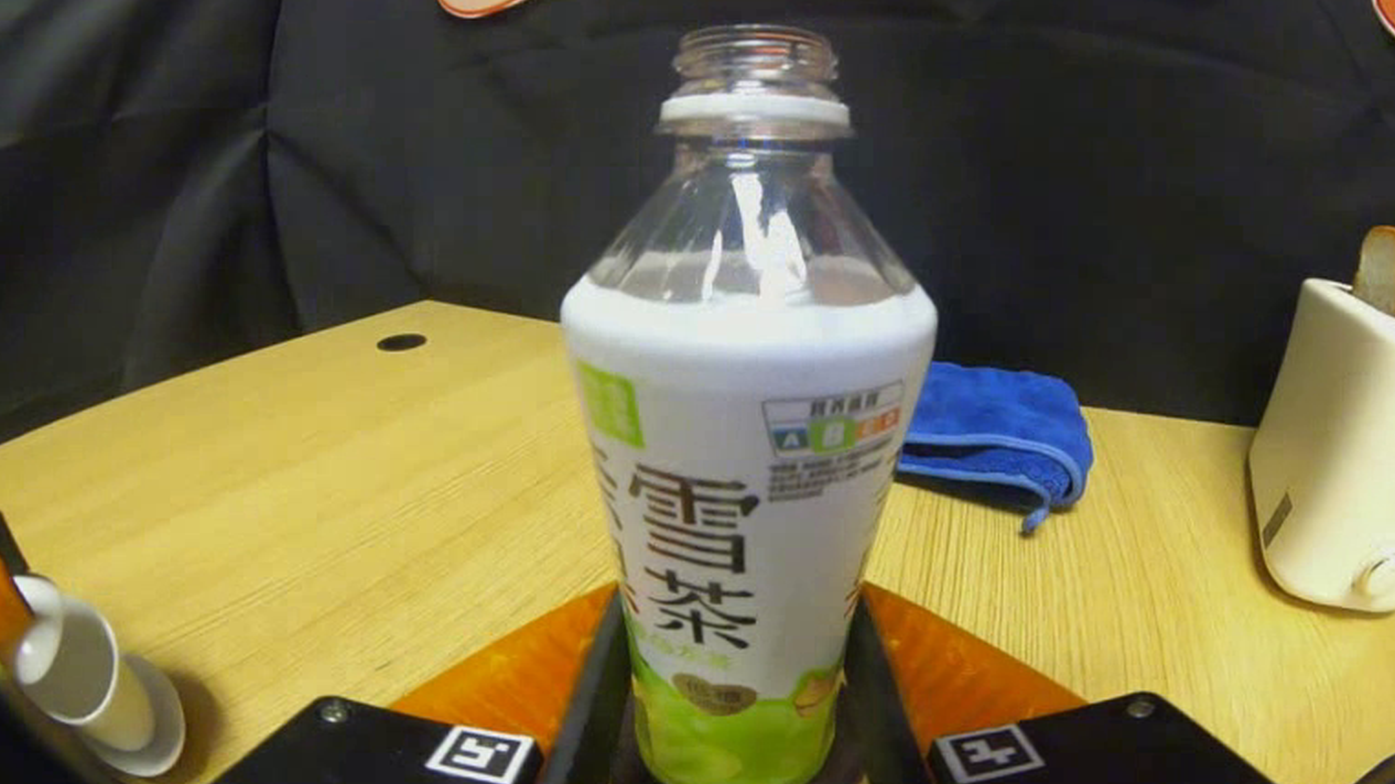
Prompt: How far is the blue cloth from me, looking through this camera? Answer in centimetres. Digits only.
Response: 26.3

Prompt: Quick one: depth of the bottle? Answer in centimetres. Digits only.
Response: 7.1

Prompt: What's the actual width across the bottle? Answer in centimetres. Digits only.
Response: 4.8

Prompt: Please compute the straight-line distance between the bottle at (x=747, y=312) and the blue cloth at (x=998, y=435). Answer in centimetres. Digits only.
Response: 23.6

